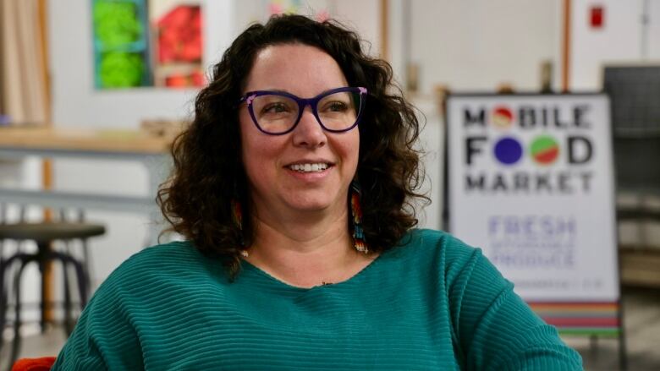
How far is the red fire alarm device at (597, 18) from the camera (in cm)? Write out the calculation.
Opposite edges: (596, 4), (596, 28)
Physical size ≈ 15.4 cm
Size in the image = 28 - 4 = 24 px
Focal length ≈ 890 px
Distance = focal length · physical size / size in the image = 890 · 15.4 / 24 = 571.1 cm
